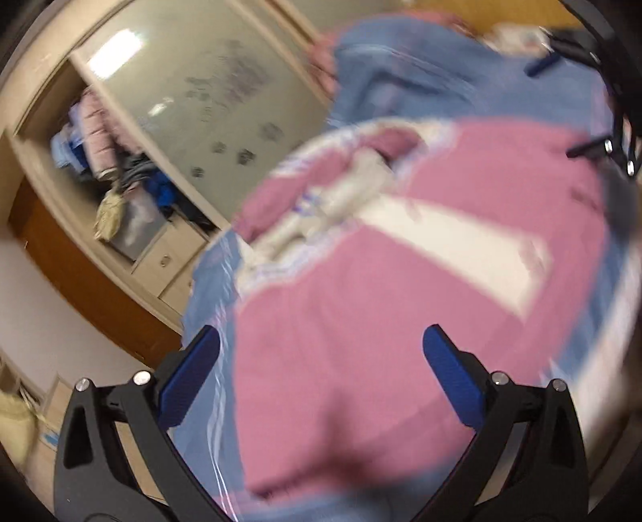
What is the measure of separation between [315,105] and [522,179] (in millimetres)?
1136

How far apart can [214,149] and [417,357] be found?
112.2cm

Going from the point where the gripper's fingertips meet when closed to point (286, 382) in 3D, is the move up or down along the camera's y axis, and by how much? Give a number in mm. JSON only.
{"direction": "down", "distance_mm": 68}

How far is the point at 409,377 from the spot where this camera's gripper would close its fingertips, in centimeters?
6.9

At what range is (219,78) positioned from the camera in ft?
2.762

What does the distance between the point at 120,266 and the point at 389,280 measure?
134.9 cm

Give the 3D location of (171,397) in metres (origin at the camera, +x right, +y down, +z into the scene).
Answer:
(-0.051, 0.048, 0.062)

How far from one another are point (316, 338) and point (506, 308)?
0.491 feet

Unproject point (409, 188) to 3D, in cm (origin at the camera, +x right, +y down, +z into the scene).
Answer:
(10.7, -8.2, 28.0)

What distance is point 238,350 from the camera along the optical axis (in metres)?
0.255

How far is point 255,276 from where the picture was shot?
367 millimetres

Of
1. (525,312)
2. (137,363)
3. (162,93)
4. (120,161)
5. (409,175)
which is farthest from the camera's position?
(137,363)

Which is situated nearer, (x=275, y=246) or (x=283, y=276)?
(x=283, y=276)

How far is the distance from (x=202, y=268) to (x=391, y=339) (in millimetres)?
711

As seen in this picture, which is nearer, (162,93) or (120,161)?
(162,93)

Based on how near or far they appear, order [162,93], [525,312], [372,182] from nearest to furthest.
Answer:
[525,312] → [372,182] → [162,93]

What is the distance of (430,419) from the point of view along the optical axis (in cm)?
10.9

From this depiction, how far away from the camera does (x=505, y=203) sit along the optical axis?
165 mm

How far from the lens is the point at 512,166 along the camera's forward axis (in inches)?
7.15

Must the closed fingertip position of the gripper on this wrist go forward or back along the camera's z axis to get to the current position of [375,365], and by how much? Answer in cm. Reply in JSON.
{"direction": "forward", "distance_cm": 2.3}

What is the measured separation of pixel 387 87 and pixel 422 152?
48.6 centimetres

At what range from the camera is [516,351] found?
0.101 m

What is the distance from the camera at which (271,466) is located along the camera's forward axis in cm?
13.0

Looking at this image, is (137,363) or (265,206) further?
(137,363)

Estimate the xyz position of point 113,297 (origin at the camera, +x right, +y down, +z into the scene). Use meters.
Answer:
(-1.566, 0.314, 1.356)

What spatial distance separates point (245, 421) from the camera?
0.562ft

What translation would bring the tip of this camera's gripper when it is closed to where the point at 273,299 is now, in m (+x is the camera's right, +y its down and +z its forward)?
(-0.056, 0.017, 0.156)
